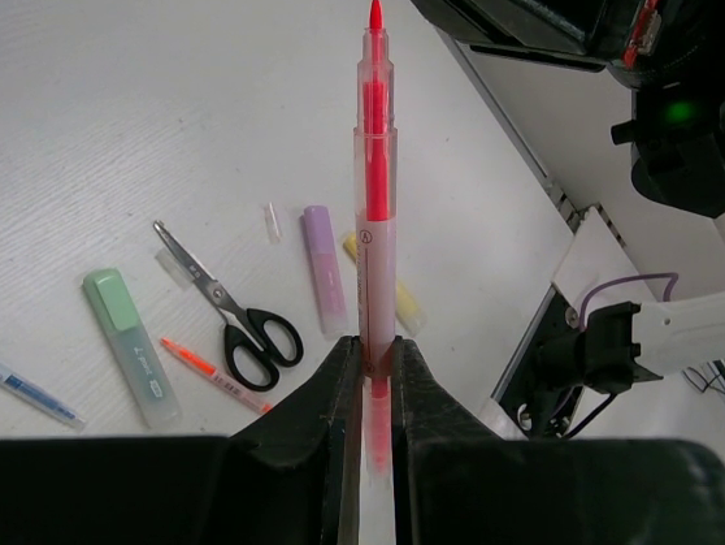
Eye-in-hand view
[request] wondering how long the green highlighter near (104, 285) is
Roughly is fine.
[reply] 119 mm, roughly.
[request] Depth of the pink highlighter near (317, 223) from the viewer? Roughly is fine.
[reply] The depth is 460 mm.
